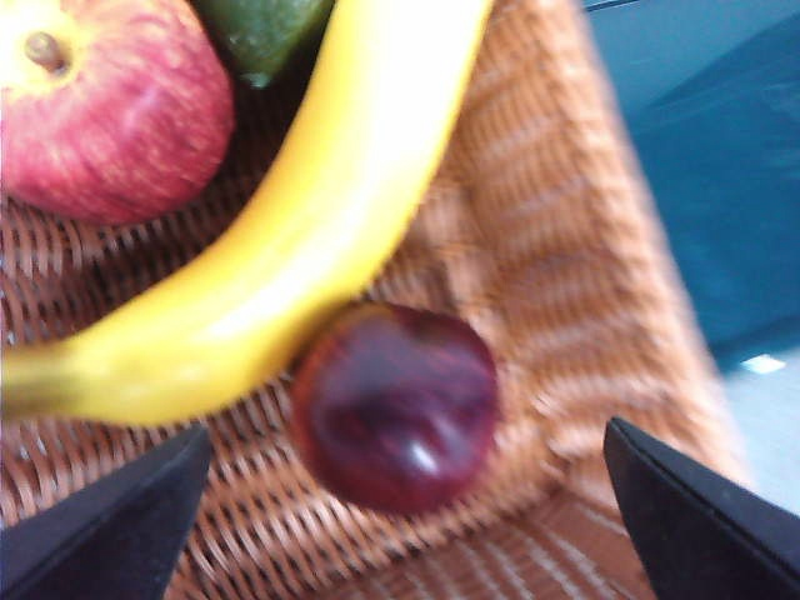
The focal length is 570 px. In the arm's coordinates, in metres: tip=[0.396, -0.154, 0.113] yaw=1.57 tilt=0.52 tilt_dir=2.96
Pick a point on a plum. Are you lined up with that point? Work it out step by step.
Plum: at (394, 408)
Going straight down, the gripper lands at: (408, 432)
Gap right in the image: about -0.004 m
Gap up in the image: about 0.006 m
Image right, in the arm's axes = (cos(yaw), sin(yaw)) = (cos(1.57), sin(1.57)) = (0.001, 1.000)
Image up, in the arm's axes = (-sin(yaw), cos(yaw)) = (-1.000, 0.001)
Move = gap right * image right + gap up * image up = -0.004 * (0.001, 1.000) + 0.006 * (-1.000, 0.001) = (-0.006, -0.004) m
Goal = tip + move = (0.396, -0.154) + (-0.006, -0.004) = (0.390, -0.158) m
Length of the move = sqrt((-0.006)^2 + (-0.004)^2) = 0.007 m
Lined up (within 0.02 m)? 0.007 < 0.02, so yes
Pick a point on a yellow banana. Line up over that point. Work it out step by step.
Yellow banana: at (286, 236)
Going straight down, the gripper lands at: (408, 432)
Gap right in the image: about -0.032 m
Gap up in the image: about 0.052 m
Image right, in the arm's axes = (cos(yaw), sin(yaw)) = (cos(1.57), sin(1.57)) = (0.001, 1.000)
Image up, in the arm's axes = (-sin(yaw), cos(yaw)) = (-1.000, 0.001)
Move = gap right * image right + gap up * image up = -0.032 * (0.001, 1.000) + 0.052 * (-1.000, 0.001) = (-0.052, -0.032) m
Goal = tip + move = (0.396, -0.154) + (-0.052, -0.032) = (0.344, -0.186) m
Length of the move = sqrt((-0.052)^2 + (-0.032)^2) = 0.061 m
Lined up to begin with (within 0.02 m)? 0.061 >= 0.02, so no
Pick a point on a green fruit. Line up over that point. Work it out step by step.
Green fruit: at (256, 31)
Going straight down, the gripper lands at: (408, 432)
Gap right in the image: about -0.041 m
Gap up in the image: about 0.111 m
Image right, in the arm's axes = (cos(yaw), sin(yaw)) = (cos(1.57), sin(1.57)) = (0.001, 1.000)
Image up, in the arm's axes = (-sin(yaw), cos(yaw)) = (-1.000, 0.001)
Move = gap right * image right + gap up * image up = -0.041 * (0.001, 1.000) + 0.111 * (-1.000, 0.001) = (-0.111, -0.041) m
Goal = tip + move = (0.396, -0.154) + (-0.111, -0.041) = (0.285, -0.195) m
Length of the move = sqrt((-0.111)^2 + (-0.041)^2) = 0.118 m
Lined up to begin with (within 0.02 m)? 0.118 >= 0.02, so no
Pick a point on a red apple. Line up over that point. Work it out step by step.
Red apple: at (114, 114)
Going straight down, the gripper lands at: (408, 432)
Gap right in the image: about -0.069 m
Gap up in the image: about 0.074 m
Image right, in the arm's axes = (cos(yaw), sin(yaw)) = (cos(1.57), sin(1.57)) = (0.001, 1.000)
Image up, in the arm's axes = (-sin(yaw), cos(yaw)) = (-1.000, 0.001)
Move = gap right * image right + gap up * image up = -0.069 * (0.001, 1.000) + 0.074 * (-1.000, 0.001) = (-0.074, -0.069) m
Goal = tip + move = (0.396, -0.154) + (-0.074, -0.069) = (0.322, -0.223) m
Length of the move = sqrt((-0.074)^2 + (-0.069)^2) = 0.101 m
Lined up to begin with (within 0.02 m)? 0.101 >= 0.02, so no
